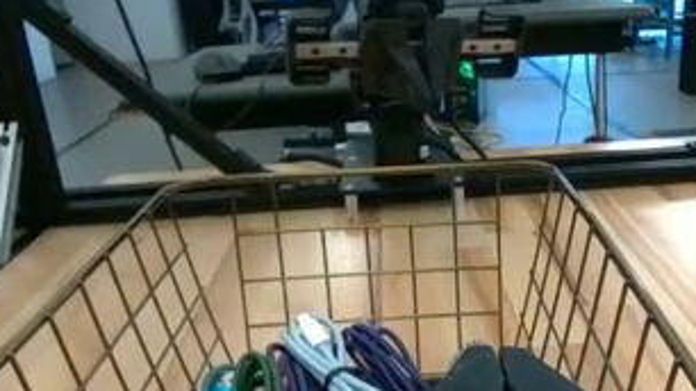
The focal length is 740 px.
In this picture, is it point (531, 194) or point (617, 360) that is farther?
point (531, 194)

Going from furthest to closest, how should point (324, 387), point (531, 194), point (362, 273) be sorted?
point (531, 194)
point (362, 273)
point (324, 387)

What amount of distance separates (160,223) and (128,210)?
0.155ft

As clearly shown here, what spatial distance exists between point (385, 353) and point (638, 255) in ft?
0.981

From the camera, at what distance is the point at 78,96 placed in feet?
19.083

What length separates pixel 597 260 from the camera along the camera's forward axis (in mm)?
579

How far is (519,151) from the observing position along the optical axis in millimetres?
874

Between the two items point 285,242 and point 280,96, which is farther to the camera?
point 280,96

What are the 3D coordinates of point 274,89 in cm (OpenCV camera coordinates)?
(-10.2, -14.9, 109.2)

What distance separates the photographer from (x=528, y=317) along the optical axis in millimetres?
499

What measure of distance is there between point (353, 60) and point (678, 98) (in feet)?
16.525

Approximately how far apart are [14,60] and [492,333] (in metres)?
0.521

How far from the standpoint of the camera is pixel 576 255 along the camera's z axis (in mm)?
584

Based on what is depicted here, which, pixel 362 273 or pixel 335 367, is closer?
pixel 335 367

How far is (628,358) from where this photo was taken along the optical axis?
1.425 feet

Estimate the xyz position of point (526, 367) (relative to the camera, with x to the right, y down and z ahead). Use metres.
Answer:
(0.023, 0.022, 0.094)

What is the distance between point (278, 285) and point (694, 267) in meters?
0.325

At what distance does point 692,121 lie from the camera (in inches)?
173.12

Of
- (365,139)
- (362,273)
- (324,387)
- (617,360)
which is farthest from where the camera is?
(365,139)

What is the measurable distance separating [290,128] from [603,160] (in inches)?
19.64

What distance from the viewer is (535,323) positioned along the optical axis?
465 millimetres

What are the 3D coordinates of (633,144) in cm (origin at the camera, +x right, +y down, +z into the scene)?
(33.6, -6.1, 84.9)

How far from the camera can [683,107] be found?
4.756 meters
